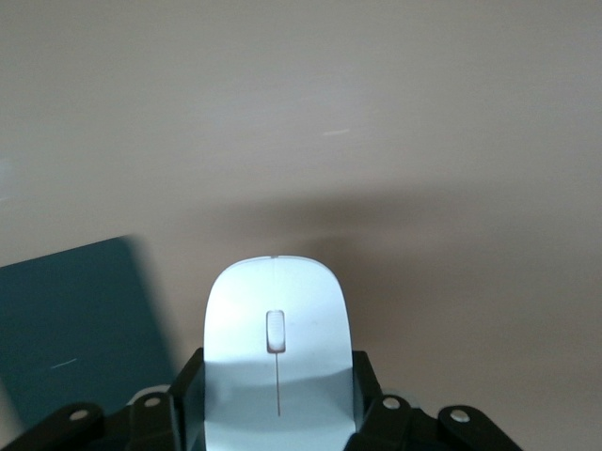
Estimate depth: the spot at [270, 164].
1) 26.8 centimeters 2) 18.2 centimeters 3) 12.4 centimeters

1) 26.8 centimeters

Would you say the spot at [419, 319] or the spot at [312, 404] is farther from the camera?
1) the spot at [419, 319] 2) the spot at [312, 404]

1) the spot at [419, 319]

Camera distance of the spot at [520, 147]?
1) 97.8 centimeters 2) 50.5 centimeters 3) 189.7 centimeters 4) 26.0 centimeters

4) 26.0 centimeters

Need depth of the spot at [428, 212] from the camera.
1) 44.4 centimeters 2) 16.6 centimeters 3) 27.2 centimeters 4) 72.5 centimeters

3) 27.2 centimeters

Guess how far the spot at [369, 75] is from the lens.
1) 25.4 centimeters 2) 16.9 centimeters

1) 25.4 centimeters

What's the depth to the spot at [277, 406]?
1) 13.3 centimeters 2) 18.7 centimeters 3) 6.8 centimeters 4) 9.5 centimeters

1) 13.3 centimeters

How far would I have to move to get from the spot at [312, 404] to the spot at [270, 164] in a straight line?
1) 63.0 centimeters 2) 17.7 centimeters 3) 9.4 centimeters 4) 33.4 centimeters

2) 17.7 centimeters

